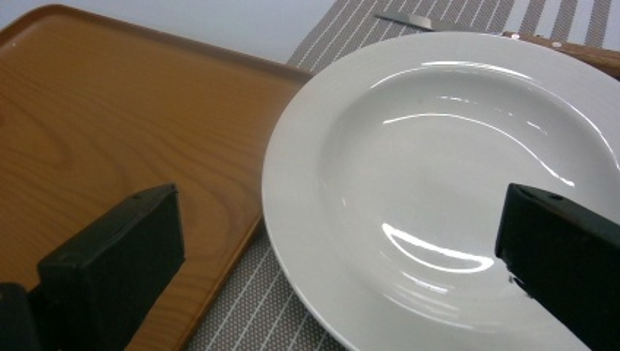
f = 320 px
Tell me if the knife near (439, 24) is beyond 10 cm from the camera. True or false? True.
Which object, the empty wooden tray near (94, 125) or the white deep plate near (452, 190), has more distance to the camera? The empty wooden tray.
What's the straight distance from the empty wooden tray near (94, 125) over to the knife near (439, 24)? Approximately 30.0 cm.
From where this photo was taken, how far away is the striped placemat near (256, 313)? Approximately 16.7 cm.
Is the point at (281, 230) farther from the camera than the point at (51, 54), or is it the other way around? The point at (51, 54).
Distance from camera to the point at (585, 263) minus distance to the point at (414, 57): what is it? Approximately -14.5 cm.
